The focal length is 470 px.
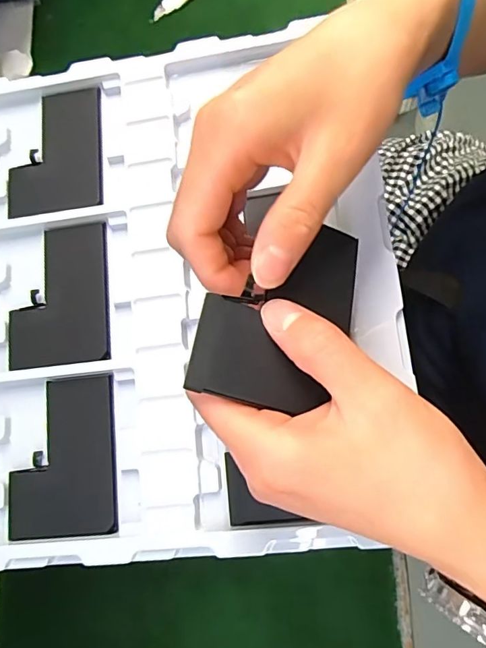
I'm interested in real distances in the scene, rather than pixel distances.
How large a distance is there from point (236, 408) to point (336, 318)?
67 mm

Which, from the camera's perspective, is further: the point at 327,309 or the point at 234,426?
the point at 327,309

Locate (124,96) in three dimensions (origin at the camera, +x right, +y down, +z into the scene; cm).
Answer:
(-7.9, -15.1, 31.5)

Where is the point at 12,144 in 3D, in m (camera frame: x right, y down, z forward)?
(-0.160, -0.124, 0.328)

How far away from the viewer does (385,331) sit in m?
0.26

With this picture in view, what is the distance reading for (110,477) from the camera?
27.6cm

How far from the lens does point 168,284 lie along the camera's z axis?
286 millimetres

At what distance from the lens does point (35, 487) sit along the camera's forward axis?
28.2cm

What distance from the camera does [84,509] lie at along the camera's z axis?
27.4cm

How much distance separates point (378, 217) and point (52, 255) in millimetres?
207

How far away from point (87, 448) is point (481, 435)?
29.5 centimetres

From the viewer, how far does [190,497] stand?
260 mm

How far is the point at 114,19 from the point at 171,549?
45.7 centimetres

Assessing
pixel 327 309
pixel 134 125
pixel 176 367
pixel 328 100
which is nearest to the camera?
pixel 328 100

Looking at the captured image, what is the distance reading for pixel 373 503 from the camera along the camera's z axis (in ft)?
0.54

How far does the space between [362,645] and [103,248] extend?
0.32 meters

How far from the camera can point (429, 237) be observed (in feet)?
1.59

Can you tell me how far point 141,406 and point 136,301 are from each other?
2.48 inches

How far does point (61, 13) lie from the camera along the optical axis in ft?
1.49

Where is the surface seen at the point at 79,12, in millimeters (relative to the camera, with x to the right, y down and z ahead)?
(-156, -296, 451)

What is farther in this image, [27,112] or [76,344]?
[27,112]

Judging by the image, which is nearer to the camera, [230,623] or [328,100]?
[328,100]

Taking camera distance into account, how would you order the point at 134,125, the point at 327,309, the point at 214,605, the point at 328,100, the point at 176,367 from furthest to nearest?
1. the point at 214,605
2. the point at 134,125
3. the point at 176,367
4. the point at 327,309
5. the point at 328,100
